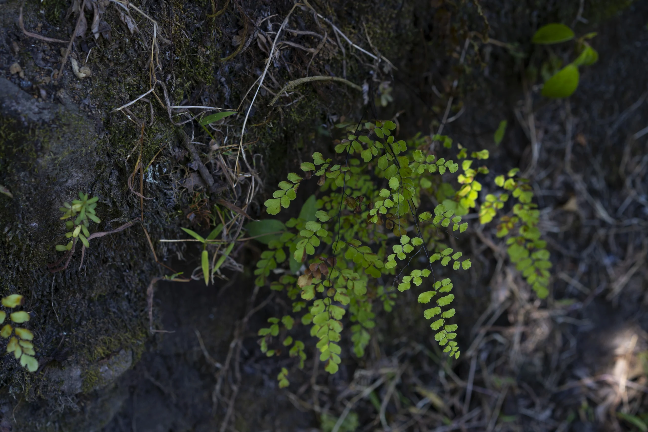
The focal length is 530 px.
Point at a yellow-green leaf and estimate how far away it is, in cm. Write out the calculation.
Location: (562, 83)
Edges: (545, 96), (577, 70)
Apparent size = √((577 − 545)² + (96 − 70)²) = 41 px
Physical size ≈ 4.2 cm
Distance = focal length × physical size / apparent size = 530 × 4.2 / 41 = 54.3 cm
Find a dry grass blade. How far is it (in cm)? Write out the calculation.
Location: (258, 87)
Edges: (235, 183), (295, 3)
Apparent size = √((295 − 235)² + (183 − 3)²) = 190 px
Physical size ≈ 14.2 cm
Distance = focal length × physical size / apparent size = 530 × 14.2 / 190 = 39.6 cm
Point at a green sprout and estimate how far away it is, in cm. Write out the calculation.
Location: (79, 220)
Edges: (68, 250), (87, 193)
Apparent size = √((87 − 68)² + (250 − 193)²) = 60 px
Physical size ≈ 3.8 cm
Distance = focal length × physical size / apparent size = 530 × 3.8 / 60 = 33.6 cm
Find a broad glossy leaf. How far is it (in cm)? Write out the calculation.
Location: (552, 34)
Edges: (531, 39), (573, 31)
Apparent size = √((573 − 531)² + (39 − 31)²) = 43 px
Physical size ≈ 4.1 cm
Distance = focal length × physical size / apparent size = 530 × 4.1 / 43 = 50.5 cm
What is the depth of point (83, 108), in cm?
35.6
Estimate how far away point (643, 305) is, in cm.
69.7
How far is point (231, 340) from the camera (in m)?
0.521
